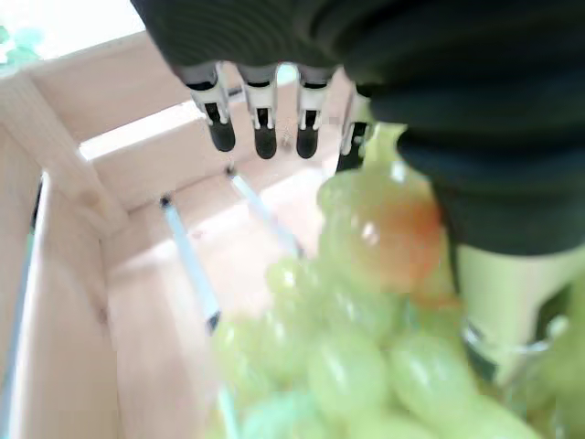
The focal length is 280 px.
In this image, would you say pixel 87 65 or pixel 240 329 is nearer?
pixel 240 329

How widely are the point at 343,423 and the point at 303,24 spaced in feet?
0.308

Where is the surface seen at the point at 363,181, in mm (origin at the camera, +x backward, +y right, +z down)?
(-97, 22, -18)

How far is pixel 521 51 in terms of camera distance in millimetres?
40

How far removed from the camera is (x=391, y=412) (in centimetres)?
7.2

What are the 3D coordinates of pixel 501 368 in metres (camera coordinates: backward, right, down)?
(-0.083, 0.058, 0.038)

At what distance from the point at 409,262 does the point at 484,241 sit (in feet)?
0.087

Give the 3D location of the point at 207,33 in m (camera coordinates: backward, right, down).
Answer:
(-0.065, -0.021, -0.046)

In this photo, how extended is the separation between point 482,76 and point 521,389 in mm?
105

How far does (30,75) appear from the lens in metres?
0.211

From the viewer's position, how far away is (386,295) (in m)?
0.098

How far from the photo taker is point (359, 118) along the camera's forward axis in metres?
0.130

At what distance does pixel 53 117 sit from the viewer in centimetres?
23.0

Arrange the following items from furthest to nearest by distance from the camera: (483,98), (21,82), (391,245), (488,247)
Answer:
(21,82) > (391,245) > (488,247) > (483,98)

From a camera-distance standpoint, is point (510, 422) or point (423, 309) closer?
point (510, 422)

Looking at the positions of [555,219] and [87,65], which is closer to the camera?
[555,219]

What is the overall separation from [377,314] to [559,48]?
0.077 meters

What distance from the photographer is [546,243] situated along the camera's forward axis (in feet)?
0.198

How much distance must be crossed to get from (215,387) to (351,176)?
167mm

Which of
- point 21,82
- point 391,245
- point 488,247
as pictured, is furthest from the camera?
point 21,82

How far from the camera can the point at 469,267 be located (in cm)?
7.4

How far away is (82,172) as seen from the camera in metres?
0.257

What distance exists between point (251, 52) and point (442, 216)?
0.061 metres
